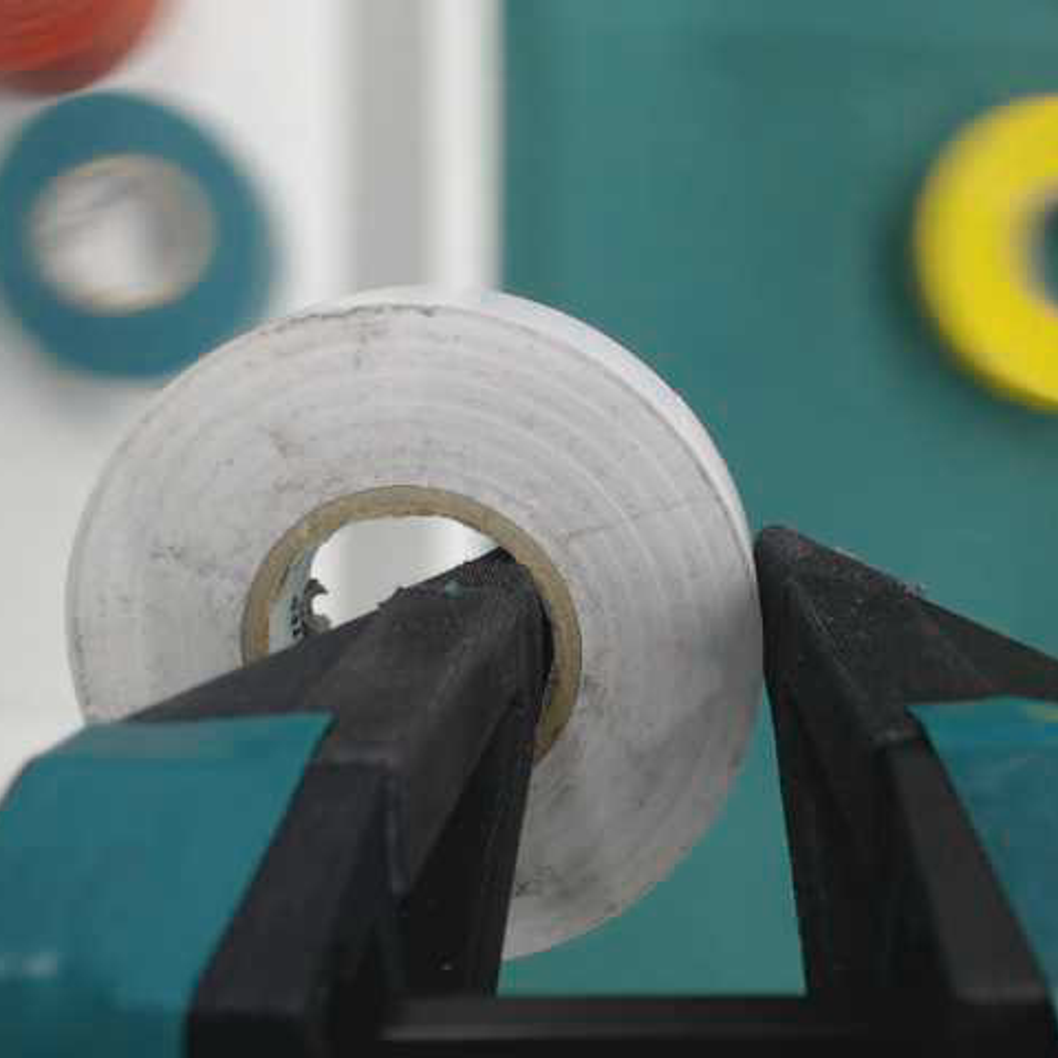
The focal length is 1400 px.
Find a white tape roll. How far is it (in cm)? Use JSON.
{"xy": [483, 408], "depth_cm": 13.3}
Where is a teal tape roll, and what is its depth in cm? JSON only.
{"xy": [159, 331], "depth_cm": 33.1}
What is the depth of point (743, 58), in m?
0.35
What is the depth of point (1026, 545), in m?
0.35
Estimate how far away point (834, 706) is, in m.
0.11
